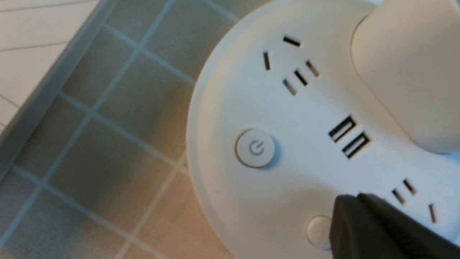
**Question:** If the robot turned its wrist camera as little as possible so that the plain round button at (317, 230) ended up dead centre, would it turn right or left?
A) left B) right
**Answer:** B

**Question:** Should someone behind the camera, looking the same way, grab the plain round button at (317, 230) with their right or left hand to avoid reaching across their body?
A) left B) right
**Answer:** B

